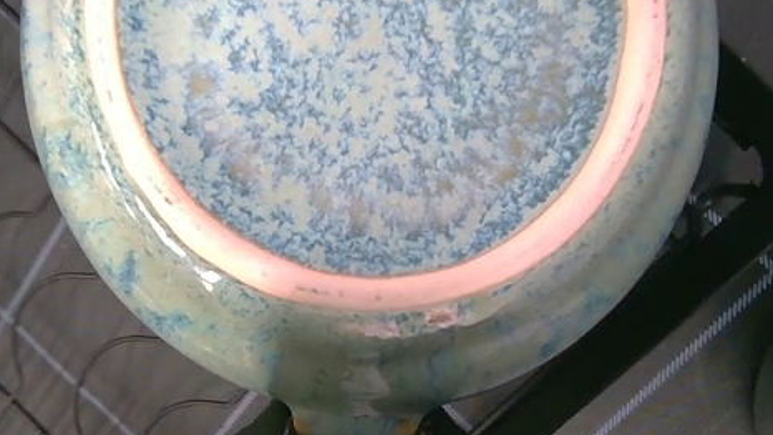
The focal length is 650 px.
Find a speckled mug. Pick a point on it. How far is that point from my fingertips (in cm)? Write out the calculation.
Where the fingertips would meet: pixel (355, 388), depth ≈ 14.9 cm
Speckled mug: pixel (370, 153), depth ≈ 7.7 cm
Forward = object depth - fingertip depth = 7.7 - 14.9 = -7.2 cm
Right of the fingertips ≈ 0.3 cm
Down from the fingertips ≈ -3.6 cm
Straight-line distance = sqrt(forward^2 + right^2 + down^2) = sqrt((-7.2)^2 + 0.3^2 + (-3.6)^2) = 8.1 cm
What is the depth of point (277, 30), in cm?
7.6
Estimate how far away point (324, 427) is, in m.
0.098
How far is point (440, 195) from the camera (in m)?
0.078
